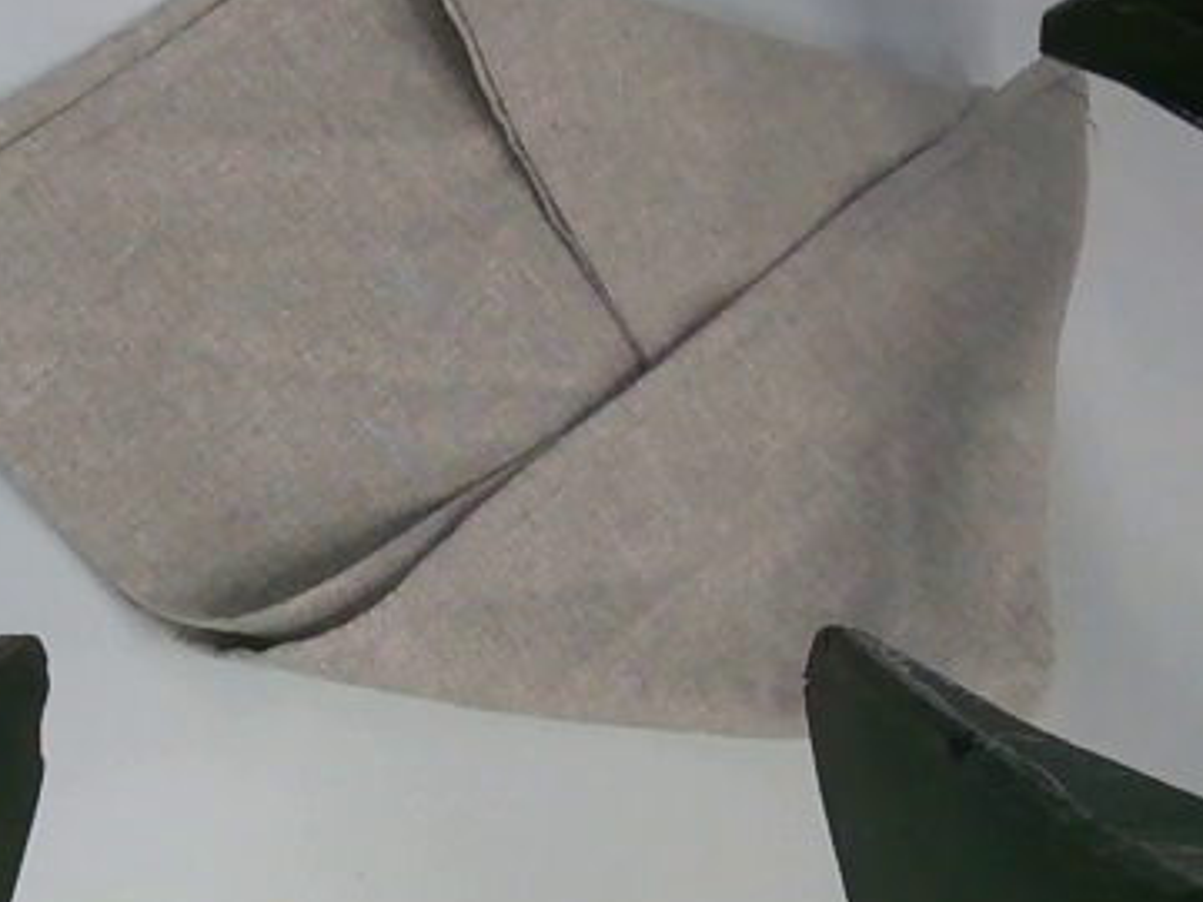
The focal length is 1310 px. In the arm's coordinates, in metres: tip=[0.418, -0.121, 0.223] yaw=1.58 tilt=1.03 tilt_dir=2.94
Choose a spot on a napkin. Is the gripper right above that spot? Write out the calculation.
Napkin: pixel (496, 365)
Where the gripper would land: (161, 659)
Gap right in the image ≈ 0.096 m
Gap up in the image ≈ 0.086 m
Image right, in the arm's axes = (cos(yaw), sin(yaw)) = (cos(1.58), sin(1.58)) = (-0.009, 1.000)
Image up, in the arm's axes = (-sin(yaw), cos(yaw)) = (-1.000, -0.009)
Move = gap right × image right + gap up × image up = 0.096 × (-0.009, 1.000) + 0.086 × (-1.000, -0.009) = (-0.087, 0.095) m
New position = tip + move = (0.418, -0.121) + (-0.087, 0.095) = (0.331, -0.026) m
Distance to move = √((-0.087)² + 0.095²) = 0.129 m
Lined up (within 0.02 m)? 0.129 ≥ 0.02, so no
